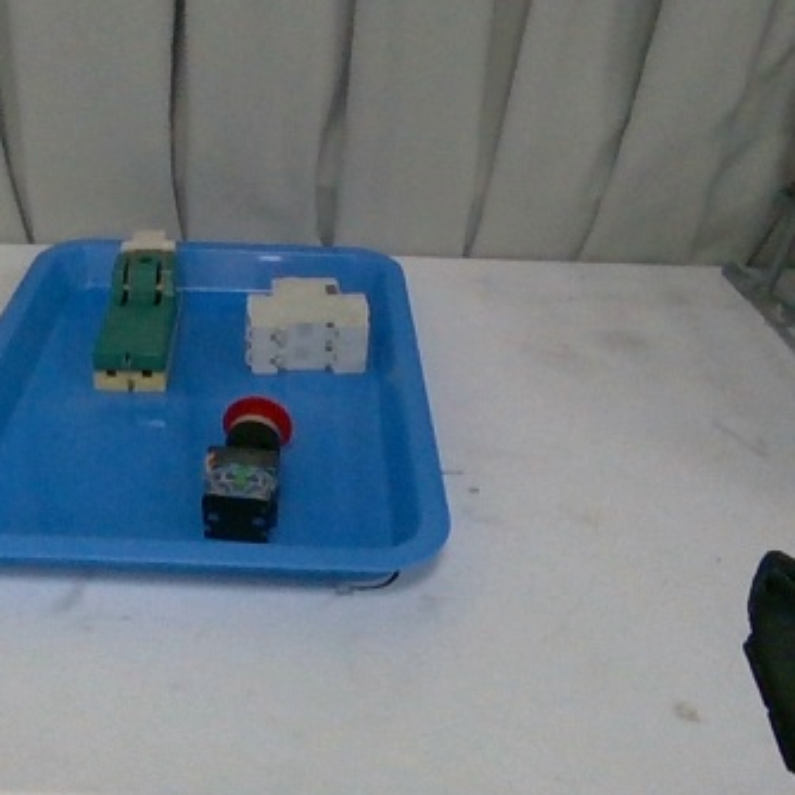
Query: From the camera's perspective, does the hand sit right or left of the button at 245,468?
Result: right
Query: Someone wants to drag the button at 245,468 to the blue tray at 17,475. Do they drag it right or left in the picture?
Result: left
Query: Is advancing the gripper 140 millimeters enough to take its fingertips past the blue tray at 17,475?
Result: no
